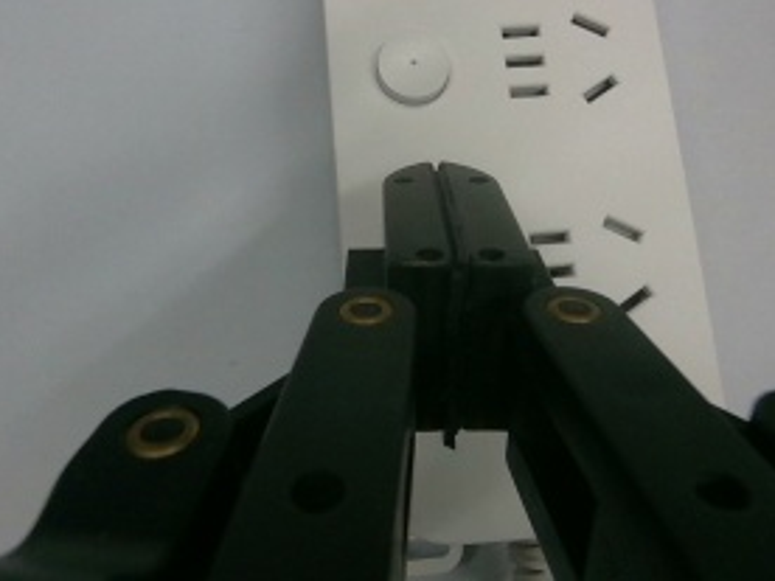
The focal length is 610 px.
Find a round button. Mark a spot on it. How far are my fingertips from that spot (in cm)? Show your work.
Where the fingertips would meet: at (447, 255), depth ≈ 11.2 cm
Round button: at (411, 60), depth ≈ 12.6 cm
Forward = object depth − fingertip depth = 12.6 − 11.2 = 1.4 cm
Right of the fingertips ≈ -0.6 cm
Down from the fingertips ≈ -4.0 cm
Straight-line distance = √(forward² + right² + down²) = √(1.4² + (-0.6)² + (-4.0)²) = 4.3 cm
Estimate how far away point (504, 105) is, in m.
0.13
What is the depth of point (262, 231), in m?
0.15
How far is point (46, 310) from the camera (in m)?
0.14
